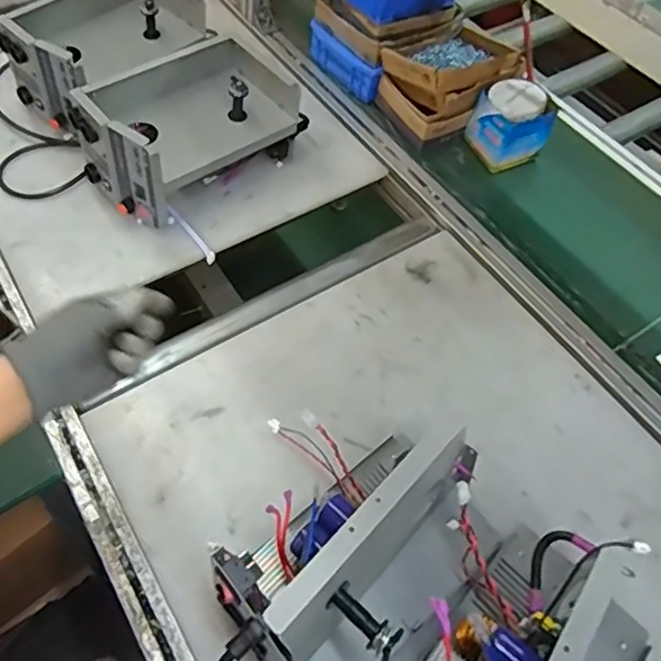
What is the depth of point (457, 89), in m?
1.005
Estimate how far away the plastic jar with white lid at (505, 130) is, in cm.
102.5
